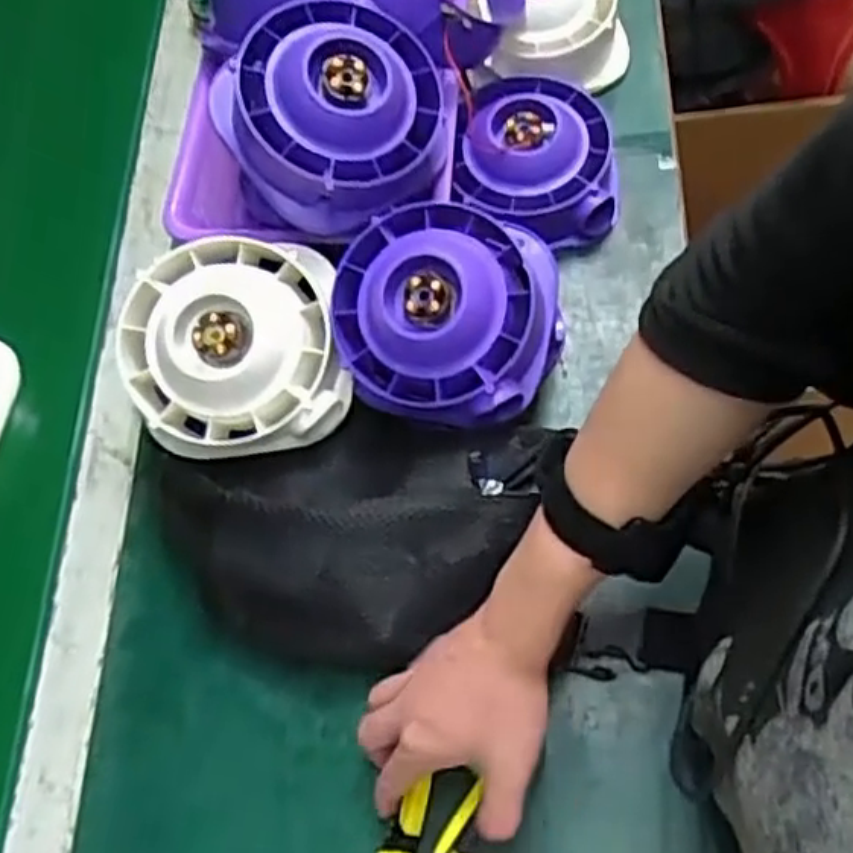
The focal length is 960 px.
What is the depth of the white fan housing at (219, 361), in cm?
62.1
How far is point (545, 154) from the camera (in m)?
0.701
